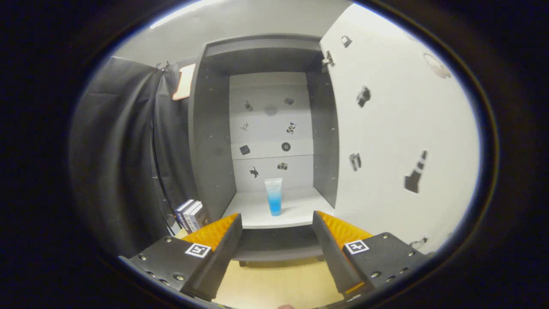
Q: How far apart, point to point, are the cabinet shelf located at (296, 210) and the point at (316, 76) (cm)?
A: about 54.0 cm
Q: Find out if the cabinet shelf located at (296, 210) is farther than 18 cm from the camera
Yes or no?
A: yes
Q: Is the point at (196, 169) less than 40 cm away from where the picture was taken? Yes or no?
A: yes
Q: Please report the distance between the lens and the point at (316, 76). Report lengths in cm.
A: about 41.8 cm
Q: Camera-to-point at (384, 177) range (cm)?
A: about 17.5 cm
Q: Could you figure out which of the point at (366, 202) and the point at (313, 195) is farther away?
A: the point at (313, 195)
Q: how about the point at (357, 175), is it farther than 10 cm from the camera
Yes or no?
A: yes
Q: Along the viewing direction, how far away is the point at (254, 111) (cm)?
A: about 56.8 cm
